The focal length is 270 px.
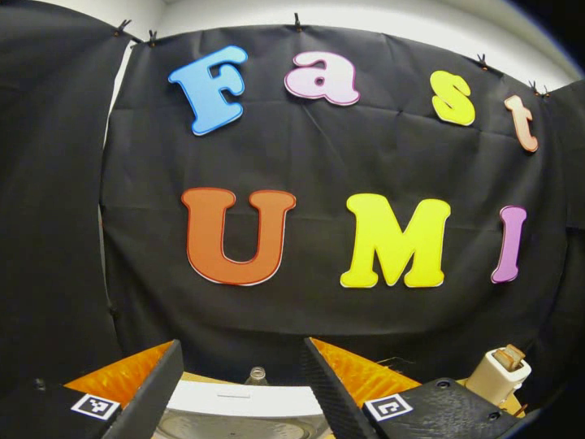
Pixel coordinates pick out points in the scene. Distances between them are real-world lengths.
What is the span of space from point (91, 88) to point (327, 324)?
1061 mm

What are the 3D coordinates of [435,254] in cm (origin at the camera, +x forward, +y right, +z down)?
(66.6, 41.8, 10.6)

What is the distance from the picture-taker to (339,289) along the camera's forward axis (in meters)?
0.666

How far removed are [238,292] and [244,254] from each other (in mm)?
117

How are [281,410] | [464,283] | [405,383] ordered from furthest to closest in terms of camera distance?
1. [464,283]
2. [281,410]
3. [405,383]

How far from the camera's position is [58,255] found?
0.473 meters

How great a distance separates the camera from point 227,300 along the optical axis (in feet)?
2.154

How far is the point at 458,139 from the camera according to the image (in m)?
0.652

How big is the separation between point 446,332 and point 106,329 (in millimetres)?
1094

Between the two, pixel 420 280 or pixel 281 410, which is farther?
pixel 420 280

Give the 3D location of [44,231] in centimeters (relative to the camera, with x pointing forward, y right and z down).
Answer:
(43.2, -62.3, 2.5)

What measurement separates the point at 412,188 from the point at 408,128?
0.644 feet

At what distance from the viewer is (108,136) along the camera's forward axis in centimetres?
63.0

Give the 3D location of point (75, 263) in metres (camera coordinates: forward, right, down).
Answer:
(0.522, -0.595, 0.135)

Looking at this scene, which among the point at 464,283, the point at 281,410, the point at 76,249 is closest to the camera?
the point at 281,410

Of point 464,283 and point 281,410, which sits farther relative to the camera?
point 464,283

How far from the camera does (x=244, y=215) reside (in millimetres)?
668

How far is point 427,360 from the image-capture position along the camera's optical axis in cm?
65.0

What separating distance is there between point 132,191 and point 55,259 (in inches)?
12.75

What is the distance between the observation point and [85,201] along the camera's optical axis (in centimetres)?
56.1

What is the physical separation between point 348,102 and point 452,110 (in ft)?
1.179

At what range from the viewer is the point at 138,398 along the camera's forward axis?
62 millimetres

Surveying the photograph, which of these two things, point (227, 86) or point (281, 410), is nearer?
point (281, 410)
